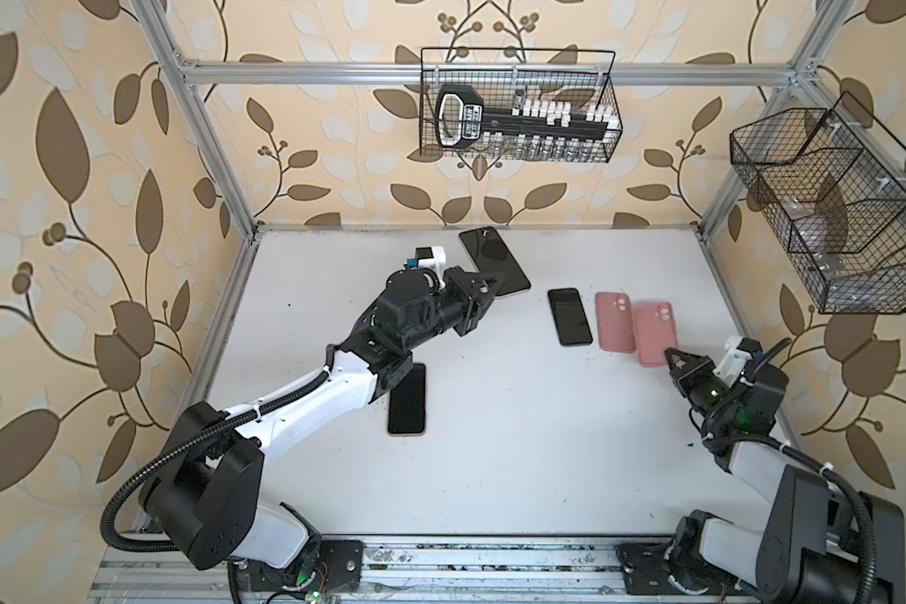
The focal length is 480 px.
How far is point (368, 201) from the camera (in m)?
1.200
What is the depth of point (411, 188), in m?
1.169
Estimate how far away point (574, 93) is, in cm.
94.8
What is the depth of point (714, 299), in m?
1.095
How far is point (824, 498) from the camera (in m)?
0.447
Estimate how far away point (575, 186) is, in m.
1.172
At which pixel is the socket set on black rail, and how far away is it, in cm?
(462, 117), 84.5 cm
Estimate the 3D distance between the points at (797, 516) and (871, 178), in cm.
58.0
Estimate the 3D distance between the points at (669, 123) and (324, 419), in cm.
92.2
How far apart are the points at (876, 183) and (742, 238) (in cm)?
42.6
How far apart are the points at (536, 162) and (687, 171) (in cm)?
35.3
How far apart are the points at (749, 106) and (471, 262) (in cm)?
70.9
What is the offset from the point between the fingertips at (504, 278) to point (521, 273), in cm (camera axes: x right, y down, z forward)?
2.9, -0.7, 1.4
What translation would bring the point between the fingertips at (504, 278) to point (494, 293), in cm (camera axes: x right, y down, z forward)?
-1.9, 2.2, -3.7
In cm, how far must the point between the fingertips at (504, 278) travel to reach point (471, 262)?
5.9
